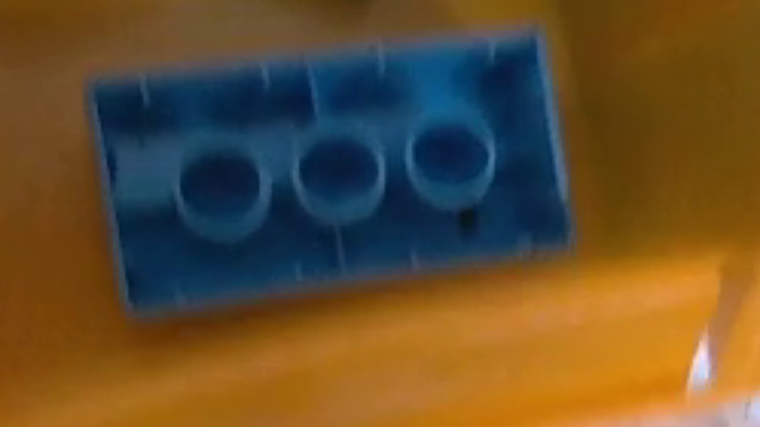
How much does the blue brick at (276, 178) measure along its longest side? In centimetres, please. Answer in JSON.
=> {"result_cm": 6.3}
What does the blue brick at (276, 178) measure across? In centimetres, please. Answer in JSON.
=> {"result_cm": 3.0}
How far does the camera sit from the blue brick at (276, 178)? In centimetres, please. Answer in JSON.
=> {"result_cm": 16.2}
